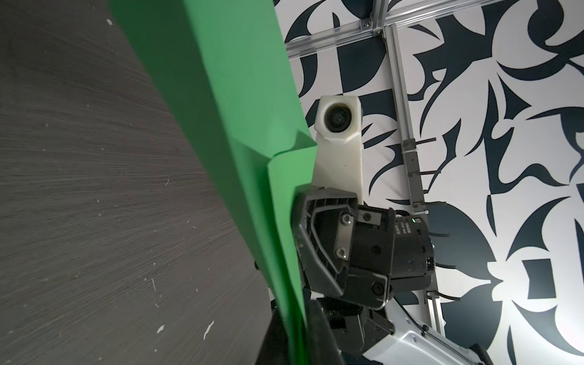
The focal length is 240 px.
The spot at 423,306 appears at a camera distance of 671 mm.
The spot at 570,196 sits 579 mm from the camera.
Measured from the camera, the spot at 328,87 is 710 mm away.
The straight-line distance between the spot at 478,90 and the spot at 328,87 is 398 mm.
